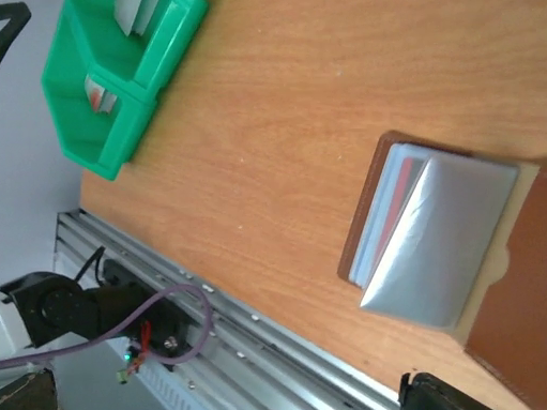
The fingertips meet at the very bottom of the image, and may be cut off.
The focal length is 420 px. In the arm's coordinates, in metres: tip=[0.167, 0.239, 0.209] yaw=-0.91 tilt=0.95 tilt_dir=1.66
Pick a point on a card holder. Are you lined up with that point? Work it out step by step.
Card holder: pixel (514, 329)
Spot straight below the gripper: (499, 313)
Error right in the image ≈ 0.008 m
Error up in the image ≈ -0.006 m
Image right, in the arm's axes = (cos(yaw), sin(yaw)) = (cos(-0.91), sin(-0.91)) = (0.614, -0.790)
Image up, in the arm's axes = (-sin(yaw), cos(yaw)) = (0.790, 0.614)
Move = error right × image right + error up × image up = 0.008 × (0.614, -0.790) + (-0.006) × (0.790, 0.614) = (0.000, -0.010) m
New position = tip + move = (0.167, 0.239) + (0.000, -0.010) = (0.167, 0.229) m
Length of the move = √(0.000² + (-0.010)²) = 0.010 m
Lined up (within 0.02 m)? 0.010 < 0.02, so yes
